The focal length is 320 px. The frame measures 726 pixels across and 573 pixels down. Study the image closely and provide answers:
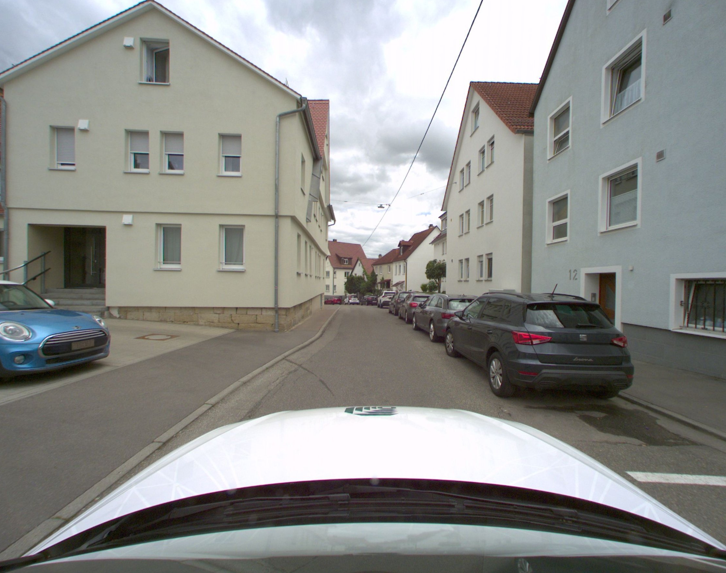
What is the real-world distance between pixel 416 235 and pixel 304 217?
3546cm

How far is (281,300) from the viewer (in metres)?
10.4

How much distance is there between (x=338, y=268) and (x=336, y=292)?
5064 millimetres

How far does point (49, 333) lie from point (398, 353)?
20.0 ft

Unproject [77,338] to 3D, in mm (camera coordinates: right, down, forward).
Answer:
(-4334, 781, 4841)

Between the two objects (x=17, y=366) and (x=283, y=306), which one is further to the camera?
(x=283, y=306)

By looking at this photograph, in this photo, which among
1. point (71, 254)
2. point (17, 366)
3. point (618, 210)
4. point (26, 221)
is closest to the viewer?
point (17, 366)

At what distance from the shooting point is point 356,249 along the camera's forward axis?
2844 inches

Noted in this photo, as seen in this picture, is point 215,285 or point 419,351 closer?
point 419,351

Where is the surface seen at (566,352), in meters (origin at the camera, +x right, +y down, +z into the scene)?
(2.64, 0.85, 4.05)

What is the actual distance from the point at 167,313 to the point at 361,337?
6363 millimetres

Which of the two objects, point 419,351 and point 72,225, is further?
point 72,225

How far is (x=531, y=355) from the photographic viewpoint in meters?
4.13

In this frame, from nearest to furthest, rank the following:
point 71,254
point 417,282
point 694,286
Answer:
1. point 694,286
2. point 71,254
3. point 417,282

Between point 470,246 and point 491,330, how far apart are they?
45.2 feet

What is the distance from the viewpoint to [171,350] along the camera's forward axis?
273 inches

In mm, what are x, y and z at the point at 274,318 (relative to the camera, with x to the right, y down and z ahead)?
(-2938, 1052, 10539)

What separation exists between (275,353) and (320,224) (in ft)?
44.1

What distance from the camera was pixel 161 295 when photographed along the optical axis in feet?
33.4

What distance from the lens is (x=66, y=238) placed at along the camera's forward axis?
37.0ft

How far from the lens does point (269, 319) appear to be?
414 inches

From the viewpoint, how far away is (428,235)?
4080cm

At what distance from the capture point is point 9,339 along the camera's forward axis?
4.23m
